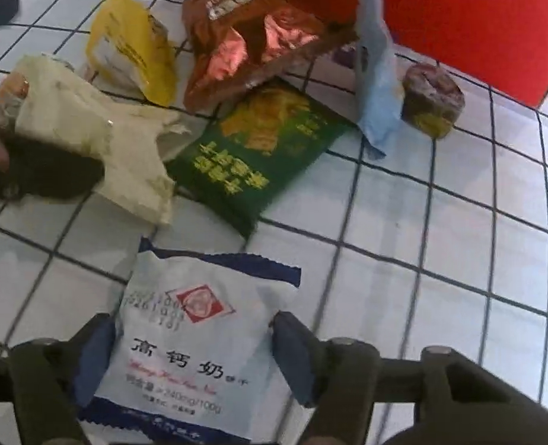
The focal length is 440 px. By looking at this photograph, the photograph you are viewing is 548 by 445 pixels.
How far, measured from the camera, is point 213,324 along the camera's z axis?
135 mm

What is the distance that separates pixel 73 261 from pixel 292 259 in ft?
0.31

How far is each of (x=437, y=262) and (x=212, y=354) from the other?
4.51 inches

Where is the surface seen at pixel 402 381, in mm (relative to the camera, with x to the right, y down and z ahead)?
(28, 33, 85)

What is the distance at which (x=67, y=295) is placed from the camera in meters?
0.17

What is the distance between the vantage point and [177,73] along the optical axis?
0.764 ft

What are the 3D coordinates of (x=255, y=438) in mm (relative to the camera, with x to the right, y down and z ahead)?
(-4, 81, 152)

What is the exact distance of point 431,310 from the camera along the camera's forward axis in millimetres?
181

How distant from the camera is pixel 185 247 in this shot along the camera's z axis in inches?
7.23

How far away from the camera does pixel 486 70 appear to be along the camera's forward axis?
24.8 cm

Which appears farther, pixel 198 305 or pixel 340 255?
pixel 340 255

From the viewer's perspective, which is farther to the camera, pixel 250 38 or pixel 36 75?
pixel 250 38

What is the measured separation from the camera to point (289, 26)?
0.641 ft

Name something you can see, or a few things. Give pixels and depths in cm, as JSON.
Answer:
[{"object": "brown Oreo bag", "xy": [247, 36], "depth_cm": 19.4}, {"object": "upright blue-grey packet", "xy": [373, 71], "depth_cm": 17.5}, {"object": "pale crumpled packet", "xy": [98, 129], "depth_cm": 16.1}, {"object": "green packet", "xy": [258, 154], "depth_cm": 19.4}, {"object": "small round brown snack", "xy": [433, 99], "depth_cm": 20.4}, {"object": "yellow packet", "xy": [134, 47], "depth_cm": 19.9}]

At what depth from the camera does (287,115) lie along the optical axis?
208mm

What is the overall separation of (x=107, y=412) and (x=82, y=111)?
11.4 centimetres

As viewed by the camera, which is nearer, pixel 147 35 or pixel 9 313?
pixel 9 313

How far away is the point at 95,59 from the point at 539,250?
0.851ft
